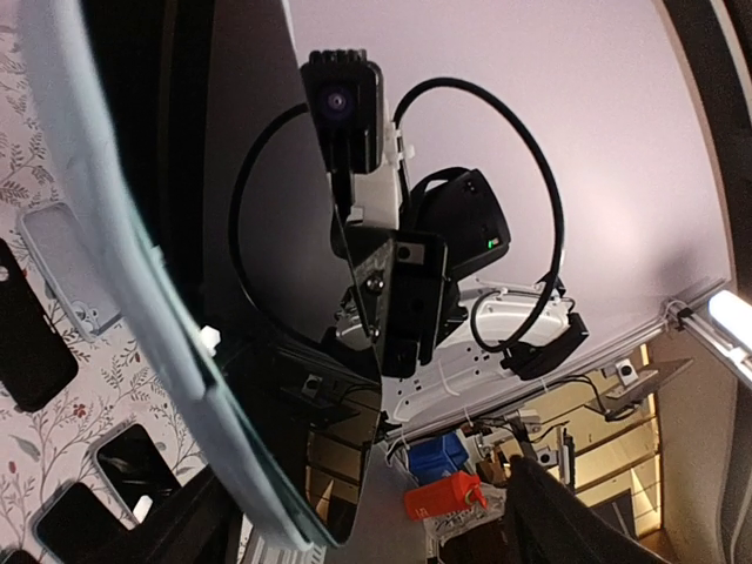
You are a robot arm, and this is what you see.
Is the gripper to the right of the black case at (38, 364)? Return a boolean.
Answer: True
Judging by the photo, is the phone at (129, 461) left of the gripper fingertips or right of them?
Answer: Left
is the phone at (129, 461) down or up from the black case at (38, 364) in the frame
Answer: Down
